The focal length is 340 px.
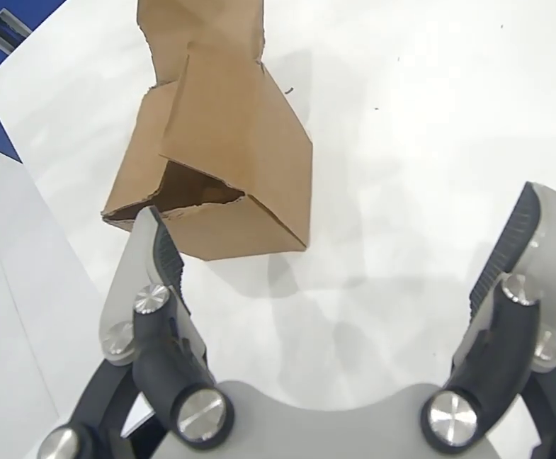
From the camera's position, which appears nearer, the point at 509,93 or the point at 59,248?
the point at 509,93

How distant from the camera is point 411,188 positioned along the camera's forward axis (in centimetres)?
19.7

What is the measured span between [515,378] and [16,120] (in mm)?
513

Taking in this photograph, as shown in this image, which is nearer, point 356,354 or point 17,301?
point 356,354

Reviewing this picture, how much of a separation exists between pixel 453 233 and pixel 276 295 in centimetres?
10.8

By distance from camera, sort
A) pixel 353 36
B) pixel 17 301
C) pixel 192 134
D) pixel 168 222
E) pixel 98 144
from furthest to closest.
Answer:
pixel 17 301
pixel 98 144
pixel 353 36
pixel 168 222
pixel 192 134

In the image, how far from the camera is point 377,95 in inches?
9.02

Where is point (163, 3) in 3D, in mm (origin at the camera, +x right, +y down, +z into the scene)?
(-67, -132, 191)

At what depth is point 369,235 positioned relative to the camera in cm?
19.9

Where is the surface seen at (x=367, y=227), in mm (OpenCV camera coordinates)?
(56, -1, 201)

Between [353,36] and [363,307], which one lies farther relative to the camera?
[353,36]

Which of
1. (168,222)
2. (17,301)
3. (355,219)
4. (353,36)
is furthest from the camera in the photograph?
(17,301)

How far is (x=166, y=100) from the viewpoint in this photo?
18.4 cm

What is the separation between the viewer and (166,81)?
192 mm

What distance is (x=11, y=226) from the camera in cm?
148.3

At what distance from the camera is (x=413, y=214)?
0.192 m

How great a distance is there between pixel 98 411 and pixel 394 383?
5.44 inches

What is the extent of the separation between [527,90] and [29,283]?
1.569m

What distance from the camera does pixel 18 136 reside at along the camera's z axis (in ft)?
1.271

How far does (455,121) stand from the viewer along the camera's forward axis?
199 mm

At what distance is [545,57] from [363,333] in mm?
211

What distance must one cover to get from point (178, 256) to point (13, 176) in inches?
75.48

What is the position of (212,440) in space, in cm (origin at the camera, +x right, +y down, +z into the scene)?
(-1.0, 3.3, 5.8)
